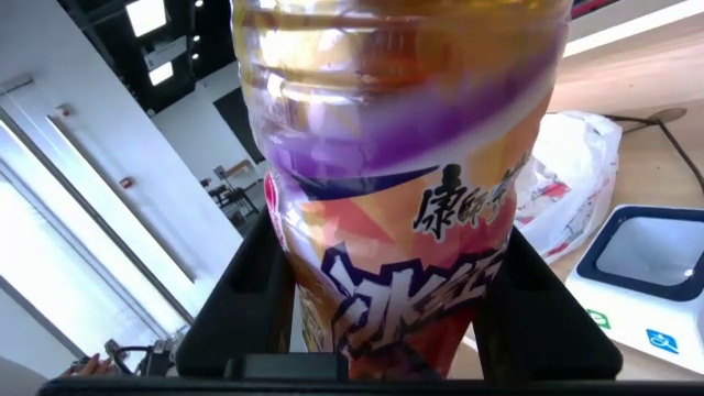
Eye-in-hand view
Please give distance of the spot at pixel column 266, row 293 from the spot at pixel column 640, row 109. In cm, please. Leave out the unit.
76.5
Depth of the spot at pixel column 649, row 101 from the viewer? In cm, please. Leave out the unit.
60.0
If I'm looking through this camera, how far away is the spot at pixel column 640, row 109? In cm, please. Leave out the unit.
61.4
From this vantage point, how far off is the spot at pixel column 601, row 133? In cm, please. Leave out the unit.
50.1
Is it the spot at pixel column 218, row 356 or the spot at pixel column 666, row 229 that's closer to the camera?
spot at pixel column 218, row 356
